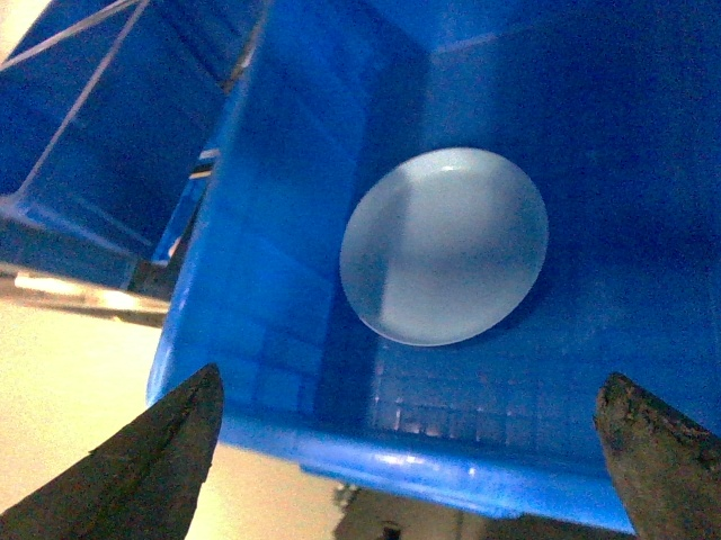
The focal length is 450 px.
<question>How do I reposition the tool tip sideways and up or down so it's aimed at the blue tray at [496, 388] in cm?</question>
<answer>Shift 8.3 cm to the right and 16.7 cm down.</answer>
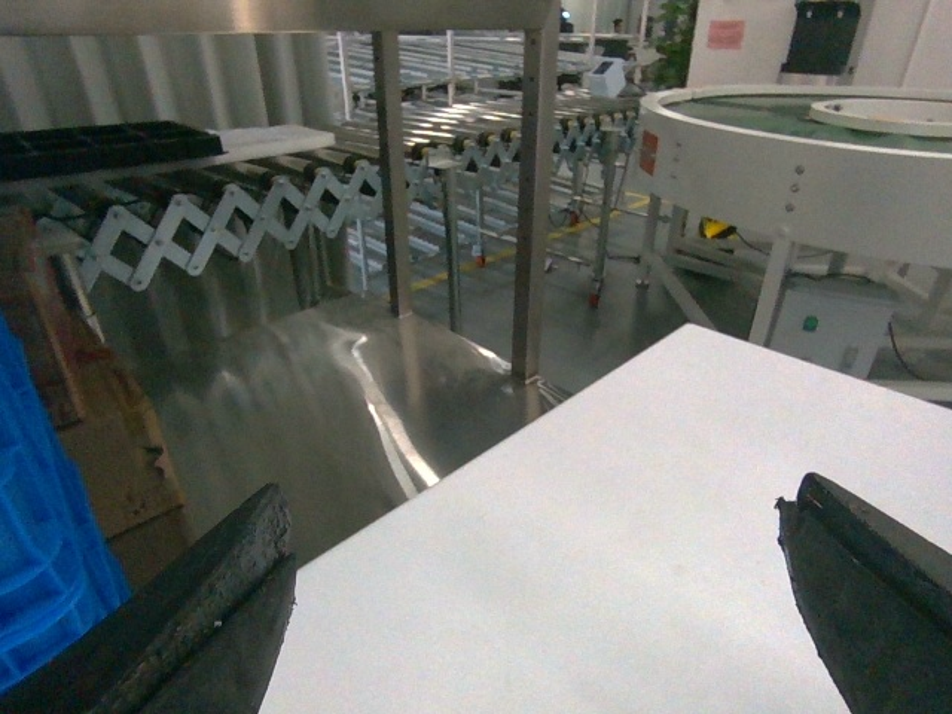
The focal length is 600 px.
<question>How do I reposition the tool tip sideways and up or down so it's aimed at the royal-blue crate at [37, 552] in cm?</question>
<answer>Shift 24.2 cm to the left and 16.8 cm down.</answer>
